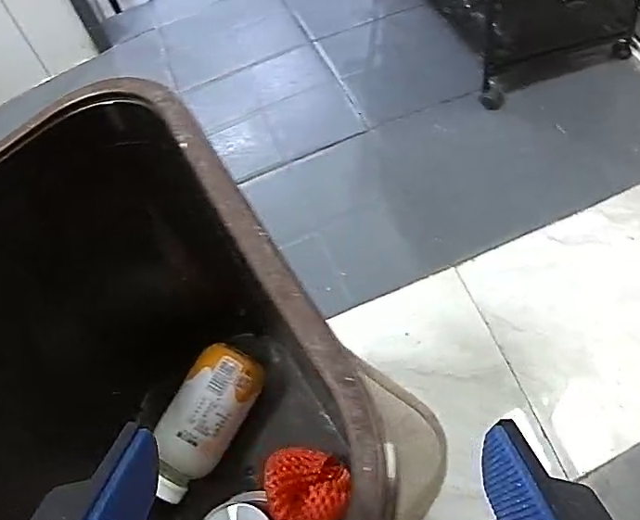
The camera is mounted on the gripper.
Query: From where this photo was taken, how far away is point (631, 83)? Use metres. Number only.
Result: 0.918
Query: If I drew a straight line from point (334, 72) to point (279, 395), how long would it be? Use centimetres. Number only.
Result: 72.7
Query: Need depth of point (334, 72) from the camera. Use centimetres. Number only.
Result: 104.8
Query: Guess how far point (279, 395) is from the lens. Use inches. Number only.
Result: 19.9
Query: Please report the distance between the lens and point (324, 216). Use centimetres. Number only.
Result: 87.5
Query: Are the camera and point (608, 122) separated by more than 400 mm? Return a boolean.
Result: true
